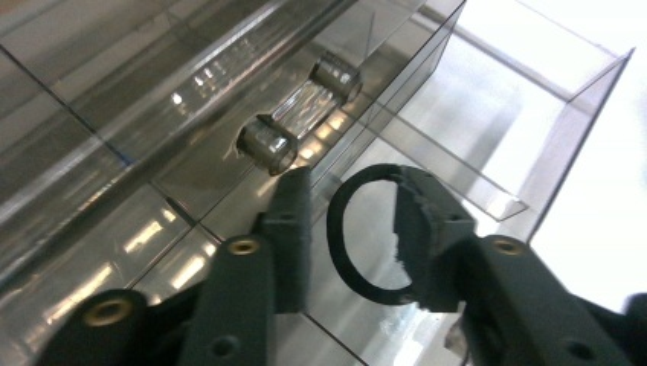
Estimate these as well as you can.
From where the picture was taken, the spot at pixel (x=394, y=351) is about 5.4 in away.
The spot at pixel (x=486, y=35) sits 8.3 in from the camera.
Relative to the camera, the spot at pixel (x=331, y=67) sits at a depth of 3.2 in.
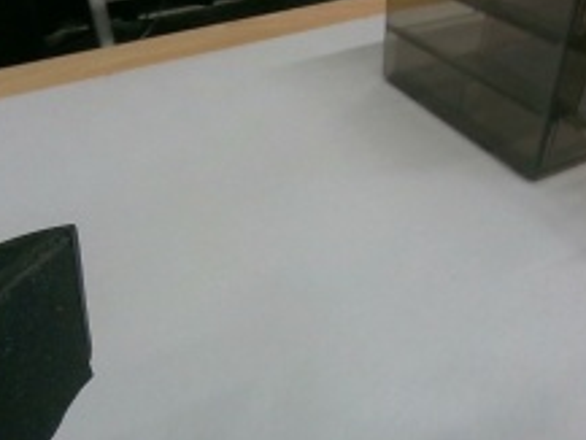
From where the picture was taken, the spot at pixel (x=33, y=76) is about 17.1 in away.
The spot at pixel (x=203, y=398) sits 7.9 in from the camera.
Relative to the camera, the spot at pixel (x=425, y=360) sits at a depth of 8.2 in.
